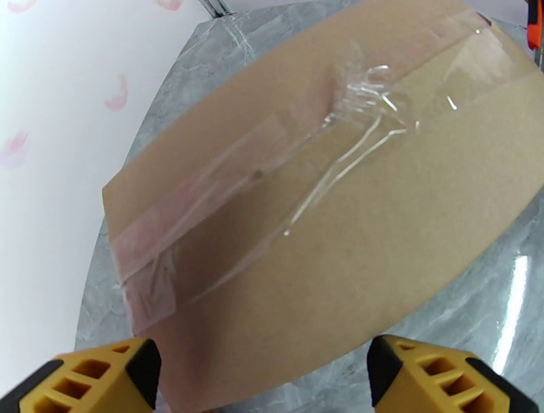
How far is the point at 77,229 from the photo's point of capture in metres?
0.387

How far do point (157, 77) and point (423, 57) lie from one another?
1.598 feet

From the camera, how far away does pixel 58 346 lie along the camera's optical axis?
35.1 centimetres

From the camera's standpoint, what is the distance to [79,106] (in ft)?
1.141

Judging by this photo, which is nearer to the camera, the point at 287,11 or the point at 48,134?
the point at 48,134

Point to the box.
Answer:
(326, 204)

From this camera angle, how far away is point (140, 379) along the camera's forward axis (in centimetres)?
7.2

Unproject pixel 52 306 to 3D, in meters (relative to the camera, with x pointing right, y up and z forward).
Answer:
(-0.354, -0.156, 0.347)

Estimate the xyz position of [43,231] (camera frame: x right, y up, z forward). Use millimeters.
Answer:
(-340, -28, 330)

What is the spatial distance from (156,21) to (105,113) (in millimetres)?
212

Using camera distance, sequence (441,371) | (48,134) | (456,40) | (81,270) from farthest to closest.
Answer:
1. (81,270)
2. (48,134)
3. (456,40)
4. (441,371)

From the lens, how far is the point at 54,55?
27.6cm

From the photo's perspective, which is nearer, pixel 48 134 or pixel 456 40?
pixel 456 40

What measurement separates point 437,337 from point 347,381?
8.9cm

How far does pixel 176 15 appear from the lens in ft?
1.490

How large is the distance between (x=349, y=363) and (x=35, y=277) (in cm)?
44.7

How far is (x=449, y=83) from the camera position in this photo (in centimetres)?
10.3

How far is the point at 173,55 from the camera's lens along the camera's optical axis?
48.2 centimetres
